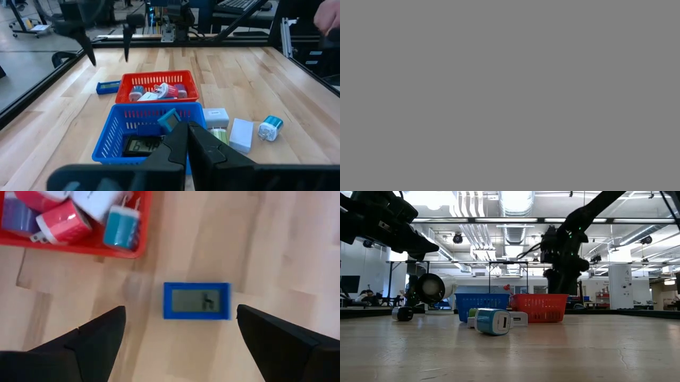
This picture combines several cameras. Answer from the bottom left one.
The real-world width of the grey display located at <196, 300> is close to 2.1 centimetres.
